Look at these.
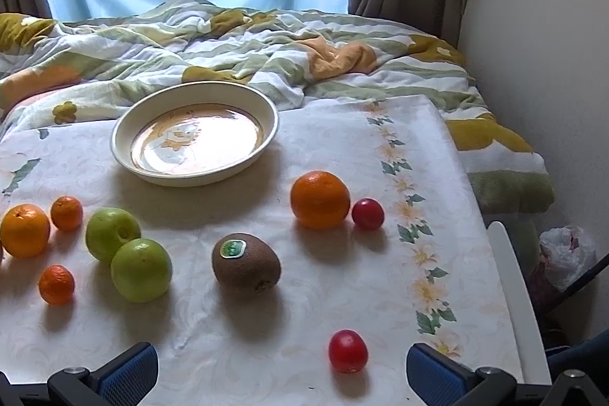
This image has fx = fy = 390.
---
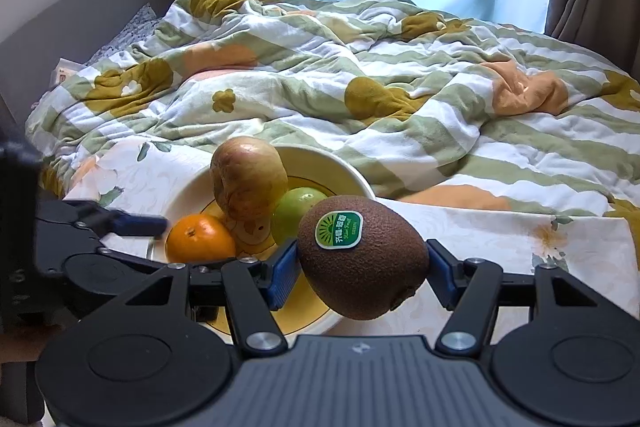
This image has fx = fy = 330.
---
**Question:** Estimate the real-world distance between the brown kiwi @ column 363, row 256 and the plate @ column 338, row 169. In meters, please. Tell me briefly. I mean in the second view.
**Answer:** 0.18 metres or so.

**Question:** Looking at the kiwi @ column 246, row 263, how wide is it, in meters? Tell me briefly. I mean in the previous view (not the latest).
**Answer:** I'd put it at 0.05 metres.

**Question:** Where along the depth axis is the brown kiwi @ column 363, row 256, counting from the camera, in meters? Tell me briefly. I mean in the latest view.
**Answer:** Estimated at 0.11 metres.

